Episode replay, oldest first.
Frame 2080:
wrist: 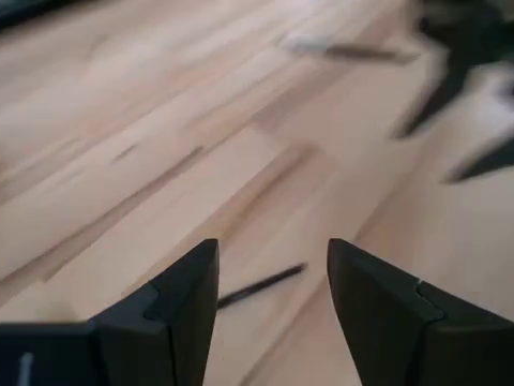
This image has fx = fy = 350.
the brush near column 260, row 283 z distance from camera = 24 cm.
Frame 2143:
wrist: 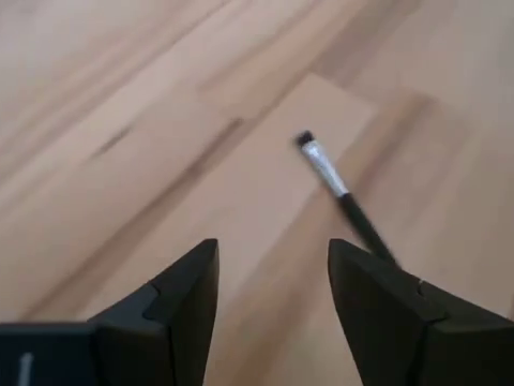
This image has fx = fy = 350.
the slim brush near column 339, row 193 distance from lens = 16 cm.
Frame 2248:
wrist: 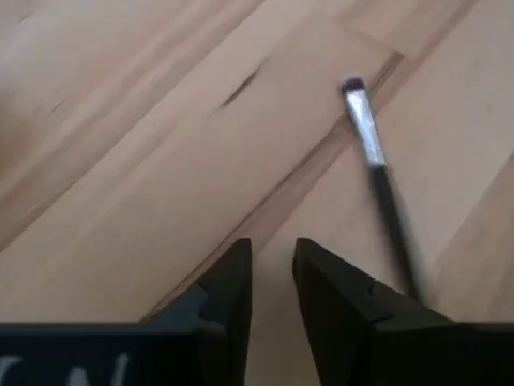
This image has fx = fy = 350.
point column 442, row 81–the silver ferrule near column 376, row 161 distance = 4 cm.
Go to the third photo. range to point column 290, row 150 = 12 cm.
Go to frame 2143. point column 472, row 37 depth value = 22 cm.
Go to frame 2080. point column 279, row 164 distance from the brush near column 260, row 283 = 11 cm.
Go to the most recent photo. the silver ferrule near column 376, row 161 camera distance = 12 cm.
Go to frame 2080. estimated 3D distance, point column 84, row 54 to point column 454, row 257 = 38 cm.
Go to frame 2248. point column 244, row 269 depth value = 8 cm.
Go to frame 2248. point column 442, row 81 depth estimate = 13 cm.
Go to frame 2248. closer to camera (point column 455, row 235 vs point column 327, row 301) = Point column 327, row 301.
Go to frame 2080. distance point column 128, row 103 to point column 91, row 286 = 17 cm.
